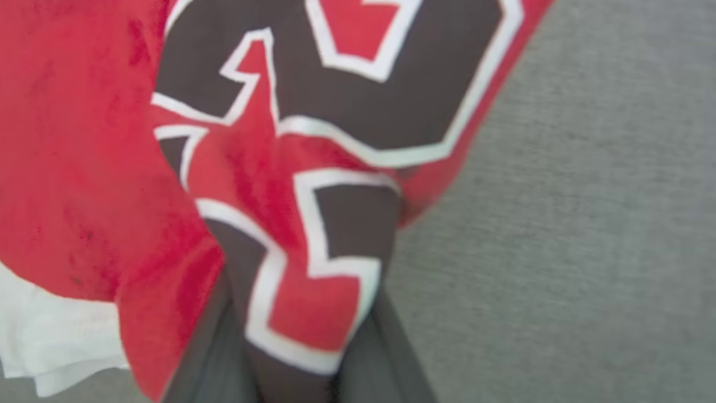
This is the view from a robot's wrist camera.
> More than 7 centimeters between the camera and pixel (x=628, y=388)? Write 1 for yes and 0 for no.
1
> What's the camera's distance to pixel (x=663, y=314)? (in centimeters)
Depth: 16.2 centimeters.
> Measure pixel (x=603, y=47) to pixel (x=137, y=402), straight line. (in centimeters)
Approximately 22.1 centimeters.
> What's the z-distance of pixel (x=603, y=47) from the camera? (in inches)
Approximately 6.4 inches.
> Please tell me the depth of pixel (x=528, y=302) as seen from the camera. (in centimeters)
Somewhere near 16.1 centimeters.
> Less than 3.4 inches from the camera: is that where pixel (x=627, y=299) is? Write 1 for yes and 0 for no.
0
